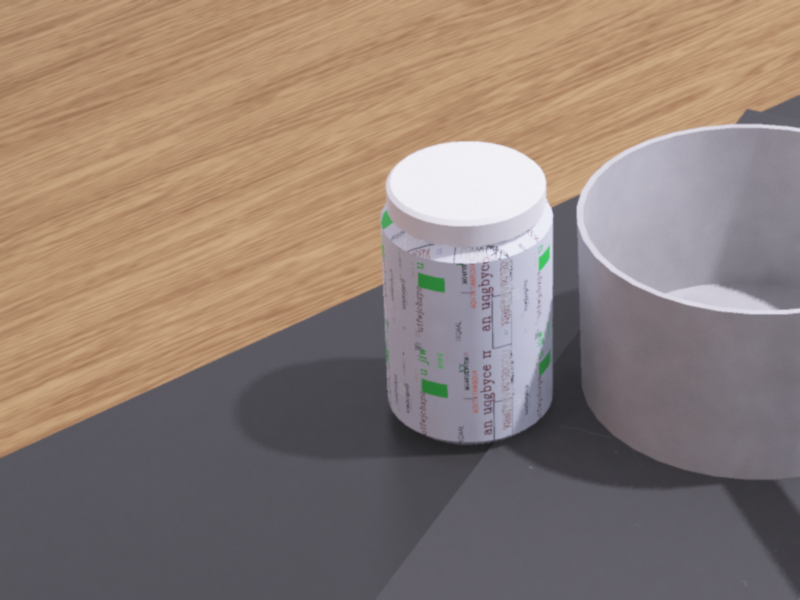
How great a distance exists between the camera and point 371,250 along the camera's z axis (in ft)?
9.545

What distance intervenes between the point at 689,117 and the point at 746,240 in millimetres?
1752

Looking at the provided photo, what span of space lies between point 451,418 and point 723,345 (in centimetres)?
13.9

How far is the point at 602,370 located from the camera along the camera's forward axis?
4.235 feet

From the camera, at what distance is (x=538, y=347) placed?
4.204ft

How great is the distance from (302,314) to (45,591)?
159.6 centimetres

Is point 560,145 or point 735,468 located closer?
point 735,468

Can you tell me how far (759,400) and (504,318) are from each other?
0.123 metres

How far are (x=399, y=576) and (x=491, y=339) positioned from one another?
0.121 meters

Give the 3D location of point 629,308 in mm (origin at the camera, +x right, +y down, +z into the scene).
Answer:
(106, 4, 1249)

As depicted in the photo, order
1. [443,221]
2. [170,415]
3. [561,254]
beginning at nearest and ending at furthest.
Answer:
[443,221], [170,415], [561,254]

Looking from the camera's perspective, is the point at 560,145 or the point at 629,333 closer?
the point at 629,333

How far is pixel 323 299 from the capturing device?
283.3cm

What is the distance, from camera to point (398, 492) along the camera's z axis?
1272 millimetres

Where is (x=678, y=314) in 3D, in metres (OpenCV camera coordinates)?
(0.126, 0.007, 1.230)

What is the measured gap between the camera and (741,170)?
4.484ft

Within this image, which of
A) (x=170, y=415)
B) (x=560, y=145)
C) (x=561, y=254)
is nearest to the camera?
(x=170, y=415)

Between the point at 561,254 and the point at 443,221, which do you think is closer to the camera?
the point at 443,221

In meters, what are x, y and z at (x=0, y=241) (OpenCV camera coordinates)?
(-0.434, -0.064, 2.949)

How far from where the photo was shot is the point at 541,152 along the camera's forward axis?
3069 millimetres

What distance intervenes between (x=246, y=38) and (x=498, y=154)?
2072 mm

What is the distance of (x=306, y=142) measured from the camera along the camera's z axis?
10.187 ft

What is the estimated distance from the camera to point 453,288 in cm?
124.4
